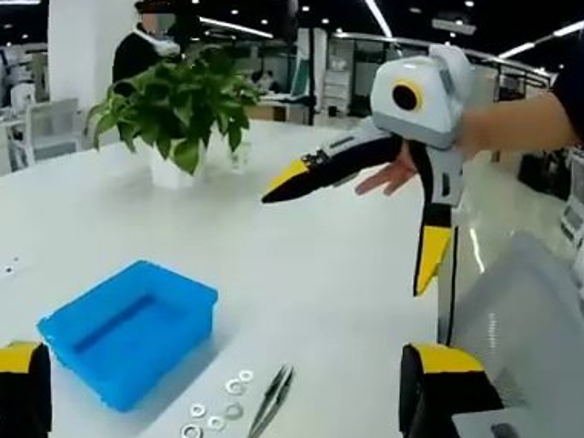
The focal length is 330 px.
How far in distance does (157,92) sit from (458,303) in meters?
0.679

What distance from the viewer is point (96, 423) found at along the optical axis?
20.8cm

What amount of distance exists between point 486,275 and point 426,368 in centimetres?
35.4

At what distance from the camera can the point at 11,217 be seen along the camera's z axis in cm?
50.1

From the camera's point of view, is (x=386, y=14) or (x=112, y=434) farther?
(x=386, y=14)

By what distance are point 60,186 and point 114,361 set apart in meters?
0.636

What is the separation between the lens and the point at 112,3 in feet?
7.842

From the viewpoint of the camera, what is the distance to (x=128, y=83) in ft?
2.148

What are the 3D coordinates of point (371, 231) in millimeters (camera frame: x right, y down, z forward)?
(160, 25, 640)

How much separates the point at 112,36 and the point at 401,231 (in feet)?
10.883

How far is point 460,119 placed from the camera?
0.245 metres

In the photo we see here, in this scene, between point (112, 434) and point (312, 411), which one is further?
point (312, 411)

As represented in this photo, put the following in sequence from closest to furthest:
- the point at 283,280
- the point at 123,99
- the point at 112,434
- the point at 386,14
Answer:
1. the point at 112,434
2. the point at 283,280
3. the point at 123,99
4. the point at 386,14

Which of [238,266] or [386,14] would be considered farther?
[386,14]

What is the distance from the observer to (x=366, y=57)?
17.686 ft

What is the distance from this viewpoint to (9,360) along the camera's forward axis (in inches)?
2.47

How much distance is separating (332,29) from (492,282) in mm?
5936

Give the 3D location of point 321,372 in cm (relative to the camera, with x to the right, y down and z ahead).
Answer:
(3.8, 16.1, 31.6)

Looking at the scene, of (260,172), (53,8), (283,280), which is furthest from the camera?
(53,8)

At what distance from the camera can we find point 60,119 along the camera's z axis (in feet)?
6.945

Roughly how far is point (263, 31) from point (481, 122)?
18.845 feet

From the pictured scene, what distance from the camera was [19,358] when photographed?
0.215 feet

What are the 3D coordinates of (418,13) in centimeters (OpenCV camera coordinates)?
(249.4, -355.7, 467.7)
